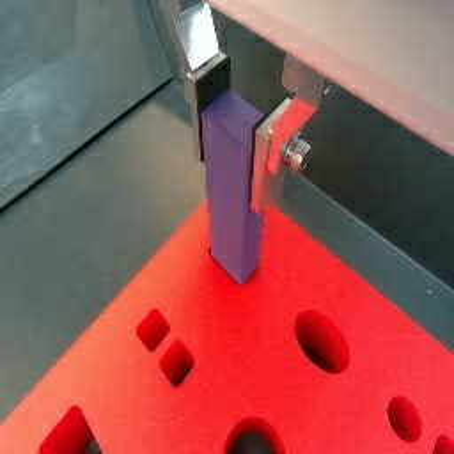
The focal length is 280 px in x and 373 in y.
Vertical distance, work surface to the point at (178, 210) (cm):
0.0
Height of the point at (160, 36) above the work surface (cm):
3.5
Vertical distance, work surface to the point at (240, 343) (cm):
4.9
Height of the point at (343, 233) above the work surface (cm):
0.0
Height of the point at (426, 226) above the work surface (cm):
2.7
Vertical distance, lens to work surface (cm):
22.8
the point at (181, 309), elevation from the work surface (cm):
4.9
